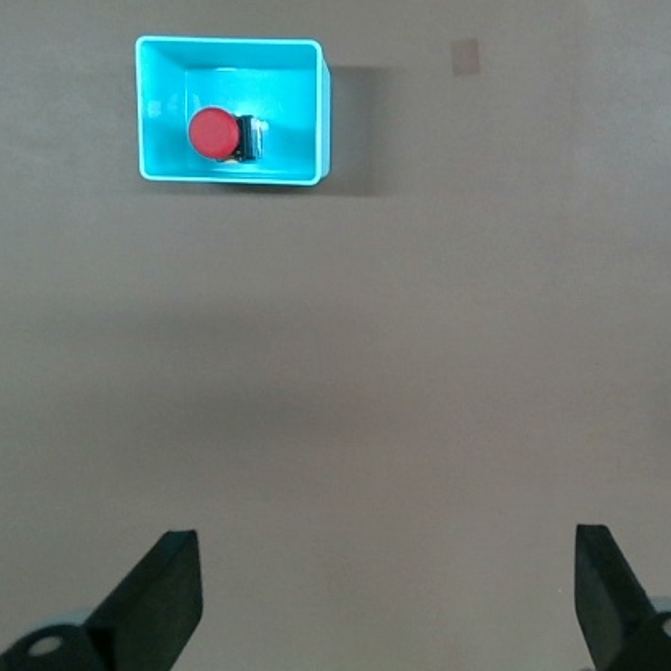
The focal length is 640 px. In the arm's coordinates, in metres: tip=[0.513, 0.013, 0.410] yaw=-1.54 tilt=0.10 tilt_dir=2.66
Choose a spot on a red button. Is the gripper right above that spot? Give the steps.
Red button: pixel (214, 127)
Where the gripper would land: (443, 290)
Offset right in the picture ≈ -0.171 m
Offset up in the picture ≈ 0.140 m
Picture right, in the arm's axes = (cos(yaw), sin(yaw)) = (cos(-1.54), sin(-1.54)) = (0.031, -1.000)
Picture up, in the arm's axes = (-sin(yaw), cos(yaw)) = (1.000, 0.031)
Move = offset right * picture right + offset up * picture up = -0.171 * (0.031, -1.000) + 0.140 * (1.000, 0.031) = (0.135, 0.175) m
Goal = tip + move = (0.513, 0.013) + (0.135, 0.175) = (0.648, 0.188) m
Distance to move = sqrt(0.135^2 + 0.175^2) = 0.221 m
Lined up (within 0.02 m)? 0.221 >= 0.02, so no
